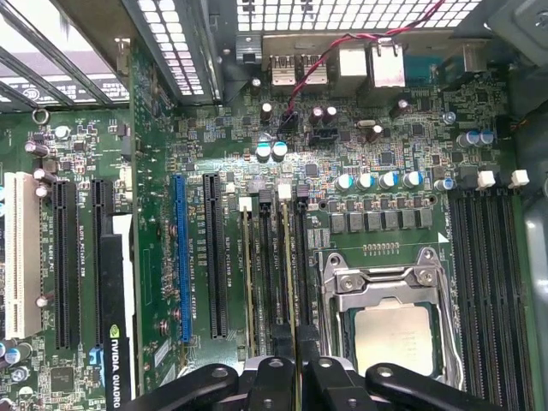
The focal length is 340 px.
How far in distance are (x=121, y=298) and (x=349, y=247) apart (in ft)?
0.412

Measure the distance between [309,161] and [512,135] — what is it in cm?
12.8

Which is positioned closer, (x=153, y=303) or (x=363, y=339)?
(x=153, y=303)

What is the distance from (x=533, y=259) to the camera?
20.3cm

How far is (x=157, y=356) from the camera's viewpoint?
0.136 metres

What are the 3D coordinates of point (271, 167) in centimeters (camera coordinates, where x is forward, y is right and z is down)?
(19.9, 0.0, -2.5)

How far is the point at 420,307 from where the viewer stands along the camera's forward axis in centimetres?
19.1

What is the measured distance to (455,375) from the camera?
0.192 m

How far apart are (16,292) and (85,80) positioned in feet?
0.370

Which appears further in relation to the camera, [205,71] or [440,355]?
[440,355]

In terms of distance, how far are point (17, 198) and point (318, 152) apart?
6.49 inches

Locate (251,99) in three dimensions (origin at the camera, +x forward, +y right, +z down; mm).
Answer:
(201, -13, -66)

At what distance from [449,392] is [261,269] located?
0.114 metres

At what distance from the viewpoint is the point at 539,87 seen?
18.6 cm

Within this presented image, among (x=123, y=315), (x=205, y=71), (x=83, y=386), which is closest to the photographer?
(x=123, y=315)

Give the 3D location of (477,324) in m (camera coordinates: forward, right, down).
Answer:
(0.199, 0.121, 0.067)

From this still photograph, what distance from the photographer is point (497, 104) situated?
0.210 metres

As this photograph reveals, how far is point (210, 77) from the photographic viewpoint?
0.170 m

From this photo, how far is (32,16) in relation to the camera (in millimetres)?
117

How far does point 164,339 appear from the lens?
0.148 meters

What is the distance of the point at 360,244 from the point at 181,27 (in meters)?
0.142

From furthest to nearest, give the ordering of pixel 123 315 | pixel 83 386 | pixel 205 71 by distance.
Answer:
pixel 83 386 → pixel 205 71 → pixel 123 315

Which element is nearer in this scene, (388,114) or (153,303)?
(153,303)
